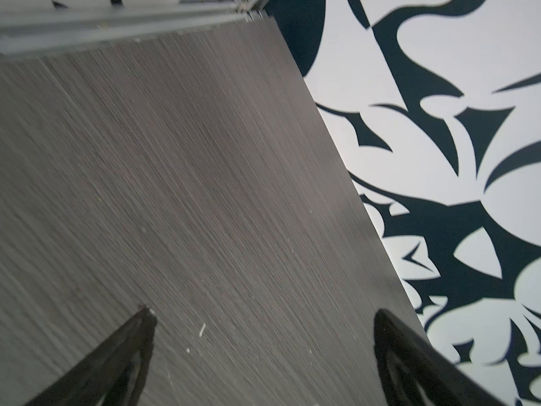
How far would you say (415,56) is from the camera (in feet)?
1.146

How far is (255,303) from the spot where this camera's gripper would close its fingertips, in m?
0.173

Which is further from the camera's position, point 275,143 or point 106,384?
point 275,143

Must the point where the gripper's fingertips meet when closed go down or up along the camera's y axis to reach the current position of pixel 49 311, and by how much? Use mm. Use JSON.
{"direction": "down", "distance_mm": 19}

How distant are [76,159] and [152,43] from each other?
14.1cm

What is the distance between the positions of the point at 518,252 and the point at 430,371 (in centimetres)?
54.4

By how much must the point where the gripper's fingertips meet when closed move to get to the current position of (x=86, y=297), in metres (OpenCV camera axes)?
(-0.127, 0.015, 0.062)

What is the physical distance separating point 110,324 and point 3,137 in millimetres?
140

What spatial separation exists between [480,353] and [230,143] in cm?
77.7

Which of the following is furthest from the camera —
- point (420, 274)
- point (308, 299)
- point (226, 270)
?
point (420, 274)

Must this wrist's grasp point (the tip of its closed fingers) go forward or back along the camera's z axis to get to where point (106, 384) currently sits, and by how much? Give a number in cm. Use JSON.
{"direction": "back", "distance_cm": 2.7}

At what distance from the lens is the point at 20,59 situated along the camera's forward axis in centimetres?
15.4

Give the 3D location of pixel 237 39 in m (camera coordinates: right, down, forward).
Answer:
(-0.049, -0.222, 0.320)

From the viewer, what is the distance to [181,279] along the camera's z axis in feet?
0.676

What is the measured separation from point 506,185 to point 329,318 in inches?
13.90

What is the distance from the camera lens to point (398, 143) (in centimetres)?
42.7

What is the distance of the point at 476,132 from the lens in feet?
1.200

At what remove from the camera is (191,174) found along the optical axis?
0.232m

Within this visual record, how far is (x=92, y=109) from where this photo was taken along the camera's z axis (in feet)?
0.590

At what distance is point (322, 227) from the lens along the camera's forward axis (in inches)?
14.87

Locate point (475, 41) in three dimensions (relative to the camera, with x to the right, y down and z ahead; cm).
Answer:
(27.7, -20.5, 31.1)

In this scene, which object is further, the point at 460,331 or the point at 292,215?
the point at 460,331

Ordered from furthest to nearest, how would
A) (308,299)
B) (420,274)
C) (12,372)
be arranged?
1. (420,274)
2. (308,299)
3. (12,372)

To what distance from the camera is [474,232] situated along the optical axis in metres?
0.450

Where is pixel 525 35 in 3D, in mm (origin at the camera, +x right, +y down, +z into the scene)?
(318, -196, 289)

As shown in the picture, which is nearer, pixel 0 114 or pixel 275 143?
pixel 0 114

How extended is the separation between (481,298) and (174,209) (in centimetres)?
65.4
